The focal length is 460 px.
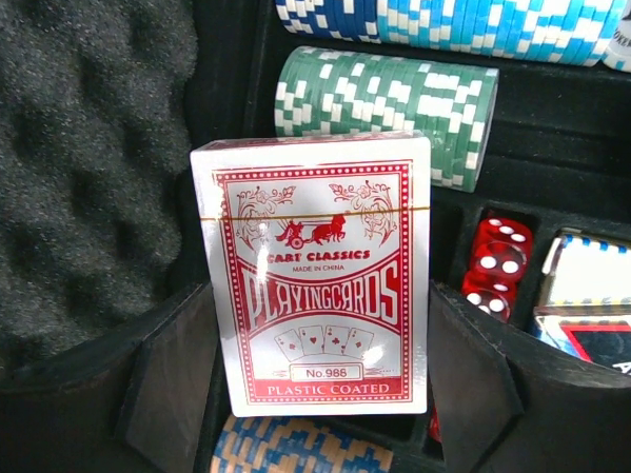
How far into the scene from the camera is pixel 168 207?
169 millimetres

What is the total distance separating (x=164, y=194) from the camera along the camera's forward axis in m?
0.167

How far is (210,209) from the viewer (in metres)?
0.128

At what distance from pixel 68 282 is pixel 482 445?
12.9 cm

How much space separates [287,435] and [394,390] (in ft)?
0.196

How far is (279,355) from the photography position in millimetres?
142

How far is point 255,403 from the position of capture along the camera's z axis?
15.0 centimetres

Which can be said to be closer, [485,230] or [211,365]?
[211,365]

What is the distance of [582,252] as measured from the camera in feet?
0.463

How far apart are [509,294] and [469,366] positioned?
6.9 cm

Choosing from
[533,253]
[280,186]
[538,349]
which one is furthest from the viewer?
[533,253]

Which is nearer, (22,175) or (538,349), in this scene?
(538,349)

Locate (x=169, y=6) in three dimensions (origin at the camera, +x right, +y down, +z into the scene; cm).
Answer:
(-4.8, -7.6, 15.0)

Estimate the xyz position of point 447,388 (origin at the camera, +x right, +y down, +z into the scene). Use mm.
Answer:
(32, 37, 111)

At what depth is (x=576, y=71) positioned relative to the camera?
0.448 feet

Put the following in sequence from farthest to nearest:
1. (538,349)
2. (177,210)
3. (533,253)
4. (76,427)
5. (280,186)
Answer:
(177,210)
(533,253)
(280,186)
(538,349)
(76,427)

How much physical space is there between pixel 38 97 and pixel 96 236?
0.151ft

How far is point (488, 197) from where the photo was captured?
153 mm

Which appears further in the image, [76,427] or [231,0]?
[231,0]

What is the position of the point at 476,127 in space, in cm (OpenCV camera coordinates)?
(4.6, -3.1, 12.9)

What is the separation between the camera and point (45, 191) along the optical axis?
133 mm

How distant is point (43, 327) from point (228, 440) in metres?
0.082

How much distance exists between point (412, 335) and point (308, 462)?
0.245 feet
